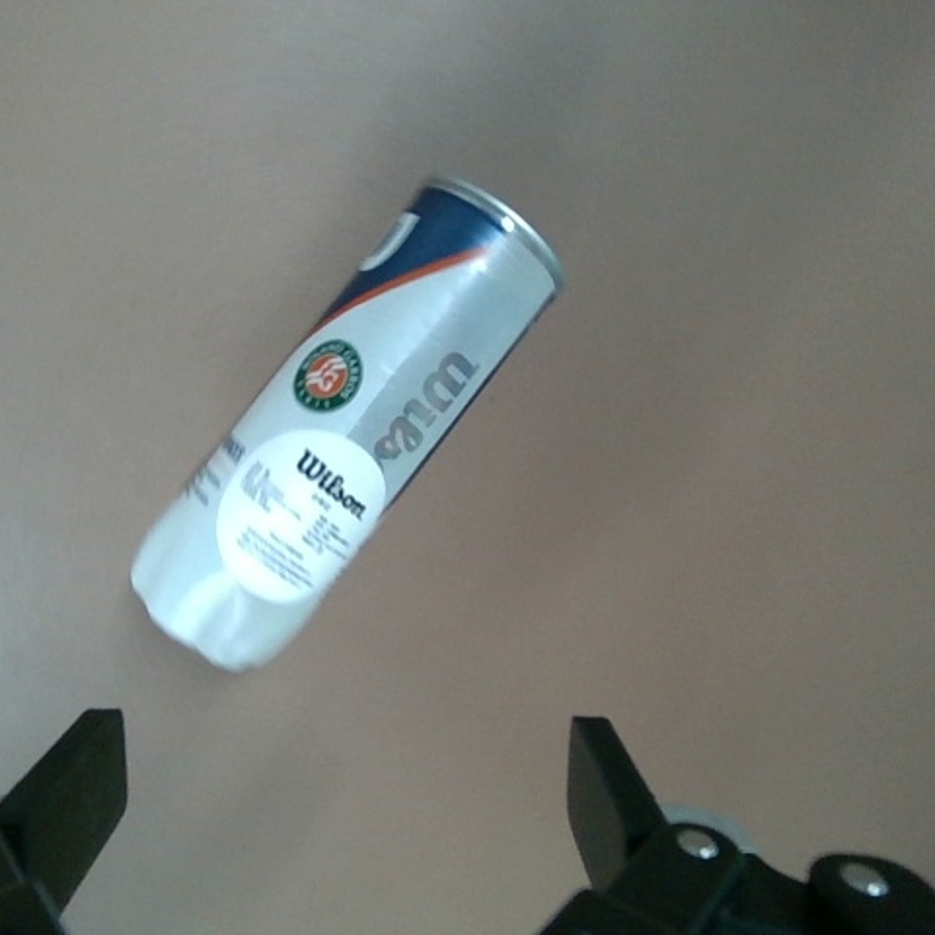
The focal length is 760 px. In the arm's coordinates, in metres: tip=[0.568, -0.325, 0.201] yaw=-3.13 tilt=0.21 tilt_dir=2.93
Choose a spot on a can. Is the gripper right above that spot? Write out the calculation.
Can: pixel (240, 560)
Spot straight below the gripper: (298, 586)
Gap right in the image ≈ -0.022 m
Gap up in the image ≈ 0.012 m
Image right, in the arm's axes = (cos(yaw), sin(yaw)) = (cos(-3.13), sin(-3.13)) = (-1.000, -0.012)
Image up, in the arm's axes = (-sin(yaw), cos(yaw)) = (0.012, -1.000)
Move = gap right · image right + gap up · image up = -0.022 · (-1.000, -0.012) + 0.012 · (0.012, -1.000) = (0.022, -0.012) m
Goal = tip + move = (0.568, -0.325) + (0.022, -0.012) = (0.590, -0.337) m
Length of the move = √(0.022² + (-0.012)²) = 0.025 m
Lined up (within 0.02 m)? 0.025 ≥ 0.02, so no
